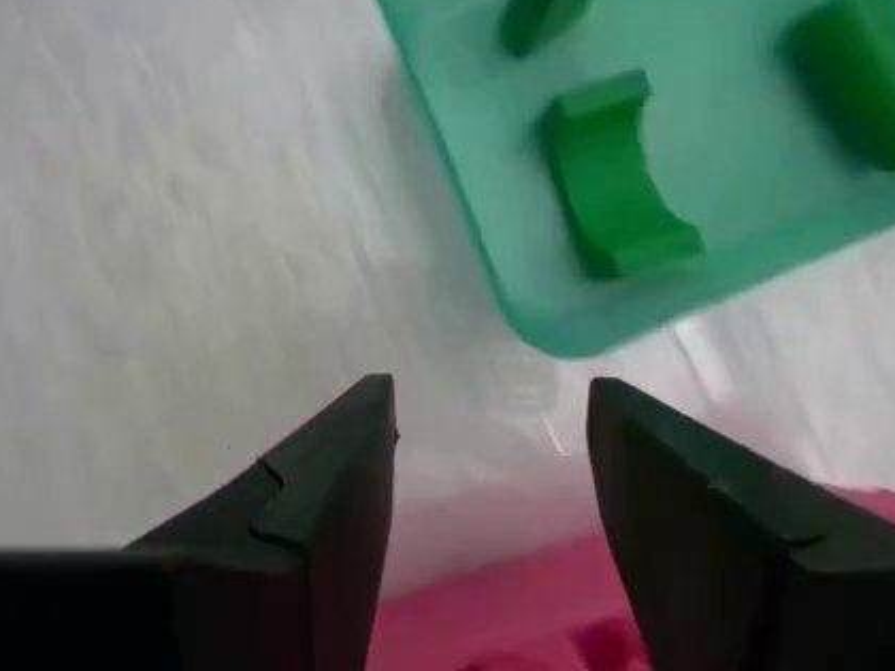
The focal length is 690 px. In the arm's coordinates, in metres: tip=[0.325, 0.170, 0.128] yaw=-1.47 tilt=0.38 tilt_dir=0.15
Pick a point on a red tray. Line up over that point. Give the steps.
Red tray: at (512, 625)
Where the gripper would land: (472, 349)
Offset right in the picture ≈ 0.010 m
Offset up in the picture ≈ -0.075 m
Picture right, in the arm's axes = (cos(yaw), sin(yaw)) = (cos(-1.47), sin(-1.47)) = (0.101, -0.995)
Picture up, in the arm's axes = (-sin(yaw), cos(yaw)) = (0.995, 0.101)
Move = offset right × picture right + offset up × picture up = 0.010 × (0.101, -0.995) + (-0.075) × (0.995, 0.101) = (-0.074, -0.018) m
Goal = tip + move = (0.325, 0.170) + (-0.074, -0.018) = (0.251, 0.152) m
Distance to move = √((-0.074)² + (-0.018)²) = 0.076 m
Already lined up (within 0.02 m)? 0.076 ≥ 0.02, so no
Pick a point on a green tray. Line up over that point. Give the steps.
Green tray: at (457, 139)
Where the gripper would land: (472, 349)
Offset right in the picture ≈ -0.005 m
Offset up in the picture ≈ 0.075 m
Picture right, in the arm's axes = (cos(yaw), sin(yaw)) = (cos(-1.47), sin(-1.47)) = (0.101, -0.995)
Picture up, in the arm's axes = (-sin(yaw), cos(yaw)) = (0.995, 0.101)
Move = offset right × picture right + offset up × picture up = -0.005 × (0.101, -0.995) + 0.075 × (0.995, 0.101) = (0.074, 0.013) m
Goal = tip + move = (0.325, 0.170) + (0.074, 0.013) = (0.399, 0.183) m
Distance to move = √(0.074² + 0.013²) = 0.075 m
Already lined up (within 0.02 m)? 0.075 ≥ 0.02, so no
